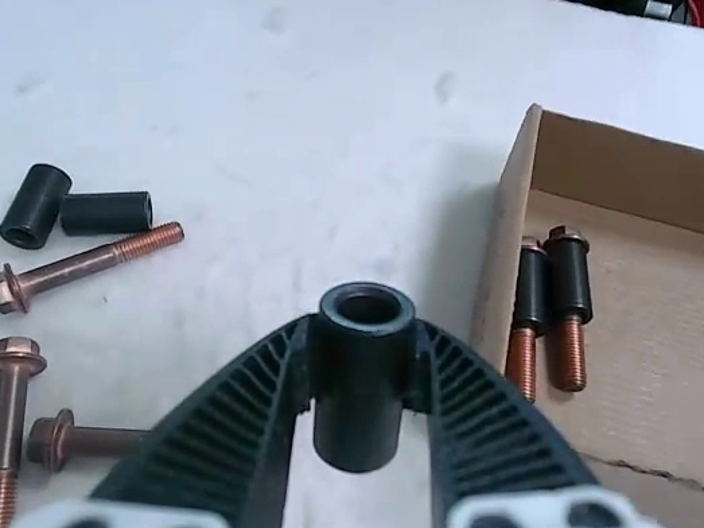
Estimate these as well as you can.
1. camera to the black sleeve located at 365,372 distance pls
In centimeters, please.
12.4
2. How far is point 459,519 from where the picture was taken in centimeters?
7.6
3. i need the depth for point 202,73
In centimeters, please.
34.4
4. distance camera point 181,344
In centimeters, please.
25.0
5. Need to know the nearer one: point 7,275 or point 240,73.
point 7,275
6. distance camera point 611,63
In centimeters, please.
37.4
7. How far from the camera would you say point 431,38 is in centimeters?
37.6
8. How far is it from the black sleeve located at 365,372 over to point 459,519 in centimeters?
5.0
